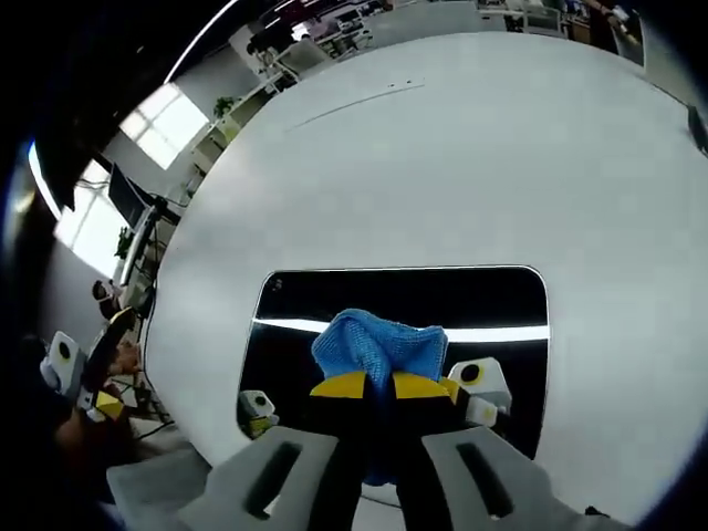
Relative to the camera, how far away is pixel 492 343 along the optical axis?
11.0 centimetres

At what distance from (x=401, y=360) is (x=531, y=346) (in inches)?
2.91

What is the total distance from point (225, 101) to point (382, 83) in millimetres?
4248

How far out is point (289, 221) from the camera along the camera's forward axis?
0.249m

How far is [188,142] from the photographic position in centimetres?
312.1

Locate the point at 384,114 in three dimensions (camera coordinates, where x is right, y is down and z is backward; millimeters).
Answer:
(26, -225, -284)

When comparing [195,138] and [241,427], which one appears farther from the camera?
[195,138]

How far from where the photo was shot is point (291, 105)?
56.3 centimetres

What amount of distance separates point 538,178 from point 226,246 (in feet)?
1.271

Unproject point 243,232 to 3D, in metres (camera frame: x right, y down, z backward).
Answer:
(-0.171, -0.051, -0.291)

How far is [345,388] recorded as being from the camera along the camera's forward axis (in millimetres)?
87

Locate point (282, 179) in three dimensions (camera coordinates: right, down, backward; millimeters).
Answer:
(-123, -132, -310)

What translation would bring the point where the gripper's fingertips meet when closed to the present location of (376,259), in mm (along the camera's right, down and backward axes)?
(-4, -63, -48)

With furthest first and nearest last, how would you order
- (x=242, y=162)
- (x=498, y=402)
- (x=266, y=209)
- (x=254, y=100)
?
1. (x=254, y=100)
2. (x=242, y=162)
3. (x=266, y=209)
4. (x=498, y=402)

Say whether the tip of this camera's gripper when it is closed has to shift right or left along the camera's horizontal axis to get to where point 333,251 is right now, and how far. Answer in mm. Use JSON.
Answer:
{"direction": "left", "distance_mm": 40}

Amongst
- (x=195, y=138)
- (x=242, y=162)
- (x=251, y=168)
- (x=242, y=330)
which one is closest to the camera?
(x=242, y=330)

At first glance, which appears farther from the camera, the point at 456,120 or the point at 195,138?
the point at 195,138

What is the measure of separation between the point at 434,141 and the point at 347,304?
189mm

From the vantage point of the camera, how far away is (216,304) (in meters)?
0.250

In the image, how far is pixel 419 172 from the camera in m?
0.200

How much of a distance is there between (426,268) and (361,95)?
0.401m

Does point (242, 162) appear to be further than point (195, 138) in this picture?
No

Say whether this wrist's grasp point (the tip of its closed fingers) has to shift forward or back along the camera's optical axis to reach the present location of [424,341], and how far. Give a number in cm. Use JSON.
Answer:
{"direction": "back", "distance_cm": 2.3}

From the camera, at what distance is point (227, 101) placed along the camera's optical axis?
2.713 metres

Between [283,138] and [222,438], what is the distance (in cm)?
51.3

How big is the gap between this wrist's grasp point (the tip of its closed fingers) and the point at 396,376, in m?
0.029

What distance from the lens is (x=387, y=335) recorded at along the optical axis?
0.104 meters
